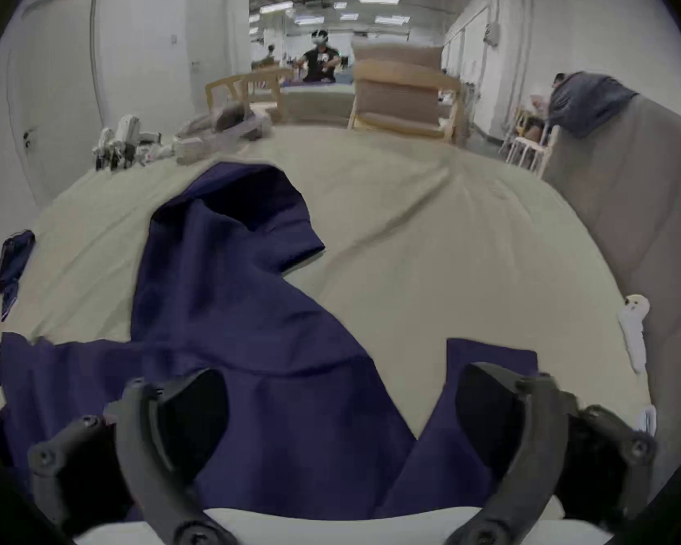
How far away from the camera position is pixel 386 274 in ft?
0.766

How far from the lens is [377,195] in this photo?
1.110 ft

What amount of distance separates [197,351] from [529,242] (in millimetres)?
440

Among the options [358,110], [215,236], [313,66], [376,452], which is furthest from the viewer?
[313,66]

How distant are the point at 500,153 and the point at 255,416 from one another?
10.547ft

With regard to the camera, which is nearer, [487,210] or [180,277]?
[180,277]

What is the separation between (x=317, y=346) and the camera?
0.165 metres

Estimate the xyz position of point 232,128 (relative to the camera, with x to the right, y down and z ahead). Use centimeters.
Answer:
(-28.1, -36.9, 48.1)

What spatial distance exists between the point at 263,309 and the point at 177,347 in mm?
82

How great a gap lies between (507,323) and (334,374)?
17.9cm

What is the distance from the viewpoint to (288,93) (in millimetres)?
1392

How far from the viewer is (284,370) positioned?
0.502ft

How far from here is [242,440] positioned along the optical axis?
11.9 cm

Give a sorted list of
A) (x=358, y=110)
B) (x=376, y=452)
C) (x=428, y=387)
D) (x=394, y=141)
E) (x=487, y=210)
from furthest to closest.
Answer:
(x=358, y=110), (x=394, y=141), (x=487, y=210), (x=428, y=387), (x=376, y=452)

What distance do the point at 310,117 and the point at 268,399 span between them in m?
1.897

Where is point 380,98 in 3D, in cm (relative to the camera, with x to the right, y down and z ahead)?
(18.2, -77.1, 83.2)

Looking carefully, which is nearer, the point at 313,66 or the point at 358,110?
the point at 358,110

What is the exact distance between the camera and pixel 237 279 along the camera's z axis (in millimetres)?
206

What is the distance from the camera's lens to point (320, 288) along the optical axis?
219mm

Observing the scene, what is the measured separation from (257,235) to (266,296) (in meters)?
0.089

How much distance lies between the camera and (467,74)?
2.951 metres

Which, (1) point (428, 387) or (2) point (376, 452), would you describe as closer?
(2) point (376, 452)

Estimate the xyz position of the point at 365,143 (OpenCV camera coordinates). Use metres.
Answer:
(0.065, -0.325, 0.527)
